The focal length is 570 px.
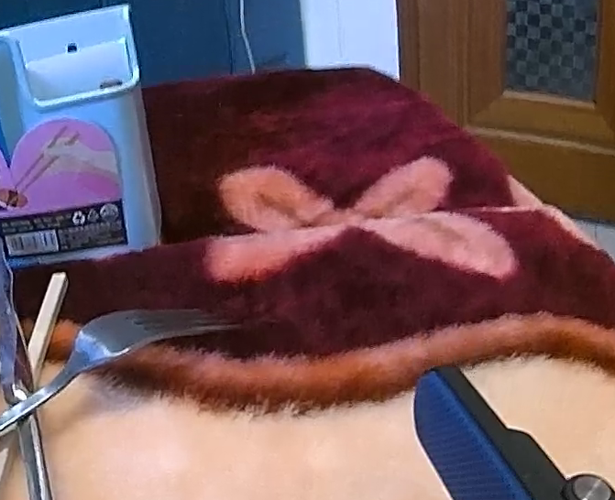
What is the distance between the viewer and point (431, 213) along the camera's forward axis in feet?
0.943

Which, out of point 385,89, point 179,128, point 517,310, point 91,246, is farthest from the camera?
point 385,89

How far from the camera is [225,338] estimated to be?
0.676ft

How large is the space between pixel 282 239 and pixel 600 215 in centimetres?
144.5

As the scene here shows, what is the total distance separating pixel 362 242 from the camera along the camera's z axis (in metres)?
0.260

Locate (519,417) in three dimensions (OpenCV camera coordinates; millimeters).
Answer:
(70, 53, 167)

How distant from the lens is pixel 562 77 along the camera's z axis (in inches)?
52.10

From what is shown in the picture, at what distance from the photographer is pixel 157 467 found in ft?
0.507

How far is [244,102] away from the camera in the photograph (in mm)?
472

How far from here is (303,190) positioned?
12.99 inches

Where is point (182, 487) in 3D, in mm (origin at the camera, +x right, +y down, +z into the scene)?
(-33, 69, 149)

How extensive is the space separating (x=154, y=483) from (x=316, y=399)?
58 mm

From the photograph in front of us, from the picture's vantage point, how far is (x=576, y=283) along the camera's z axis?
0.226 meters

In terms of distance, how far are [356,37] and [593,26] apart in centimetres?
67.5

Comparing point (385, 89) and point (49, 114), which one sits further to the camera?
point (385, 89)

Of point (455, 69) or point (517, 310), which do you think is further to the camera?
point (455, 69)

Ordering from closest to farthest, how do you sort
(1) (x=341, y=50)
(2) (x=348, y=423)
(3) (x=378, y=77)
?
(2) (x=348, y=423) → (3) (x=378, y=77) → (1) (x=341, y=50)

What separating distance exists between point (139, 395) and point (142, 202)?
0.119 metres

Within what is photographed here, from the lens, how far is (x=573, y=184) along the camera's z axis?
143.0cm

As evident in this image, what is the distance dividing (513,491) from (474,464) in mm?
14

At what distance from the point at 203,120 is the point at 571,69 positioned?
122.4cm

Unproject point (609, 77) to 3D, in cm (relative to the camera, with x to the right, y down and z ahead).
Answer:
(80.6, -41.3, 125.6)

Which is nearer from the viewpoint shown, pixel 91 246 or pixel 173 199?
pixel 91 246
